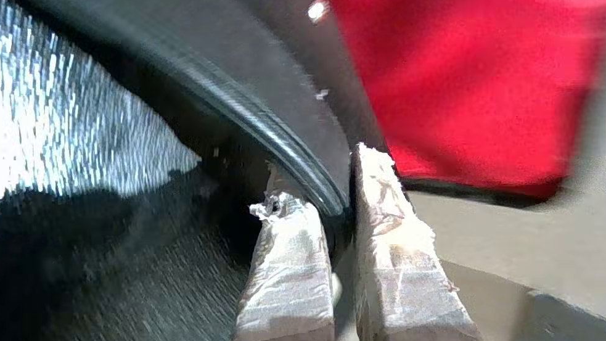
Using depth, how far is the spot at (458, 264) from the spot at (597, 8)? 25.6 cm.
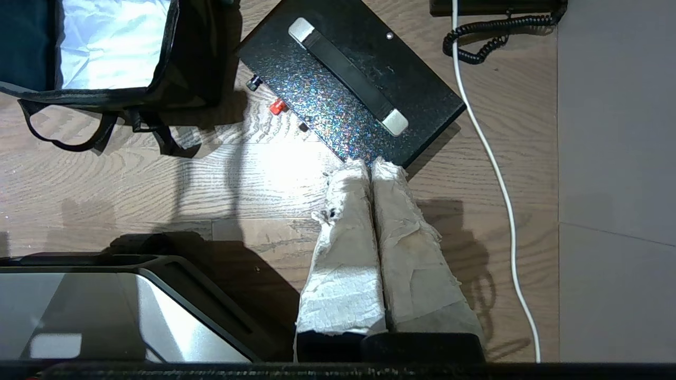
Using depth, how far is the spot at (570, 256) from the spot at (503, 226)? 11.4 cm.
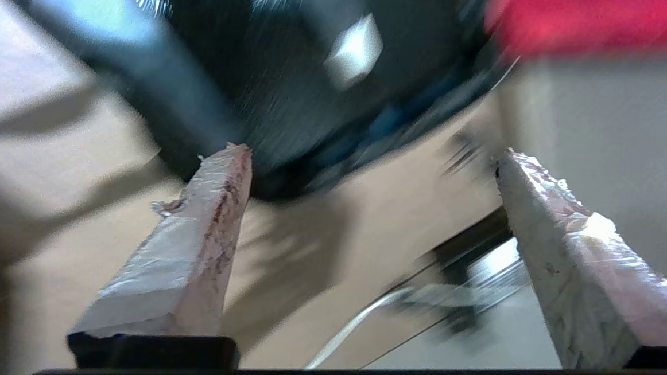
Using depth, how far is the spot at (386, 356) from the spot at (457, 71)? 64.7 cm.
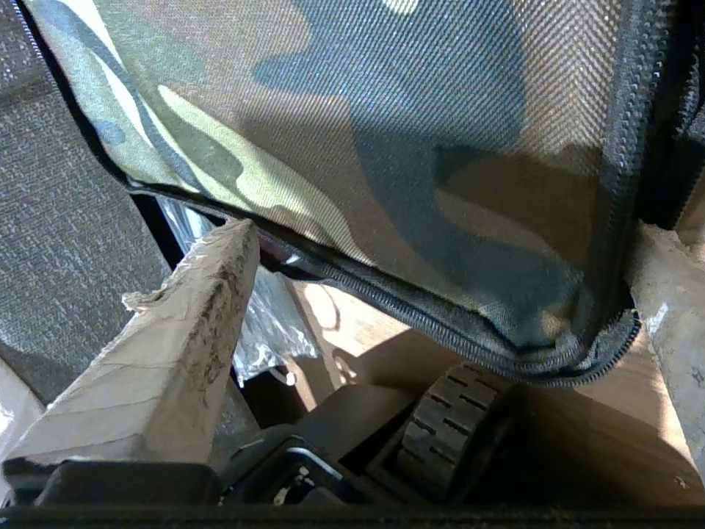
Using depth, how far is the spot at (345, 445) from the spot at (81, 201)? 44.1 cm.
